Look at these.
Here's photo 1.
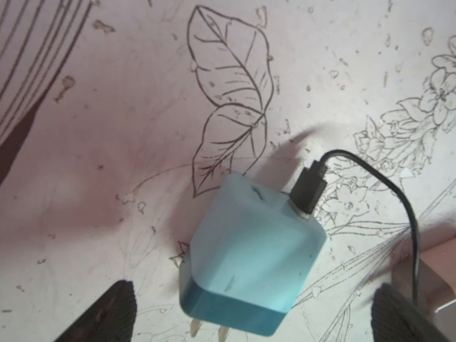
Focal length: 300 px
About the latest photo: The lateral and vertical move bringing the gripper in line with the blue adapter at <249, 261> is 0.2cm left and 0.6cm up.
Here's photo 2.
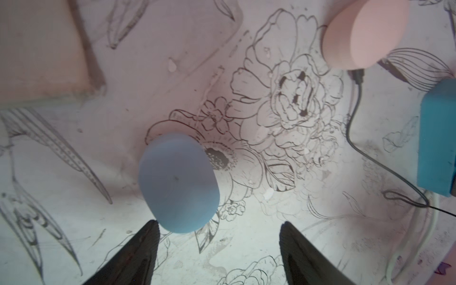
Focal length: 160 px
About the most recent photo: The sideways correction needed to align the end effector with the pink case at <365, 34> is 9.7cm right.
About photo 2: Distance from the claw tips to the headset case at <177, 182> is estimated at 3.8cm.
